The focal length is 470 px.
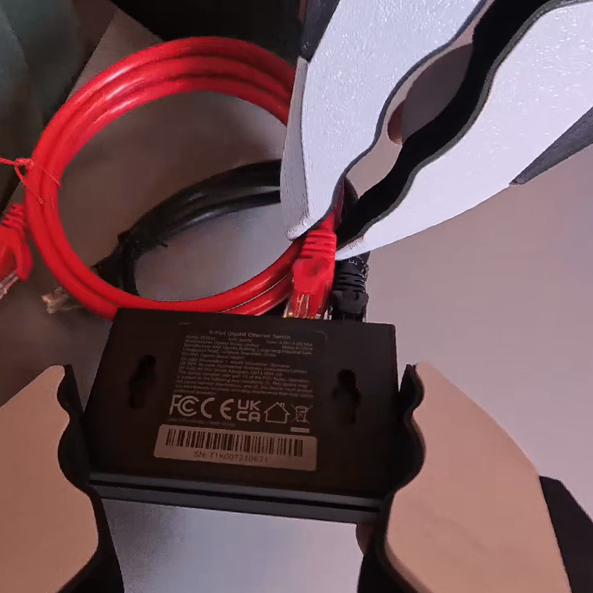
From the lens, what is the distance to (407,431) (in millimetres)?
98

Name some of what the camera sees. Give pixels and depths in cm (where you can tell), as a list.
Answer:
- white table (589, 348): 23.6 cm
- red plug (313, 282): 15.3 cm
- black switch (246, 402): 11.8 cm
- black cord coil (198, 209)

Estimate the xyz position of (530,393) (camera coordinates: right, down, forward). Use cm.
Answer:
(10.5, 4.8, 22.2)

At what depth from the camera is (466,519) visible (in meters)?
0.075

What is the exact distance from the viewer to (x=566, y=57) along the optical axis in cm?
12.4

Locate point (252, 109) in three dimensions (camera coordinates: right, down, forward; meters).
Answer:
(-0.028, -0.097, 0.283)

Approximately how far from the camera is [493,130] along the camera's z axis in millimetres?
134

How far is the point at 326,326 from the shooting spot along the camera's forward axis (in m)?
0.134

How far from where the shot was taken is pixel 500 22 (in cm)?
13.0

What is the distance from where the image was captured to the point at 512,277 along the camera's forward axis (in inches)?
9.84

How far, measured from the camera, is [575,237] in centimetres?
26.5

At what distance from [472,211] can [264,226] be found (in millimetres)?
107
